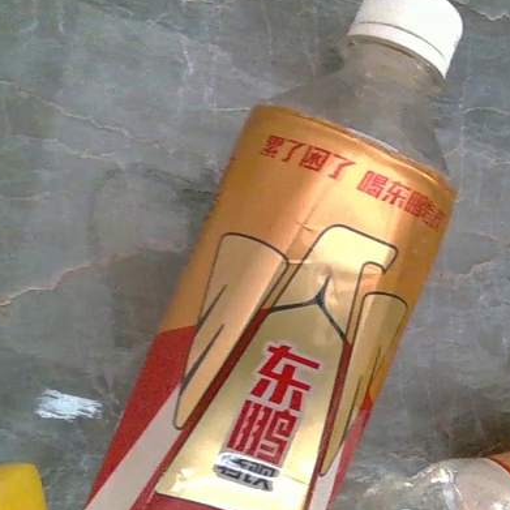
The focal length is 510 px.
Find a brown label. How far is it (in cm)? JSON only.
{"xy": [305, 277], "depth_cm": 12.1}
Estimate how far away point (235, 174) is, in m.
0.131
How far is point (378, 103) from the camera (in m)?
0.132
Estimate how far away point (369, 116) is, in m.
0.128
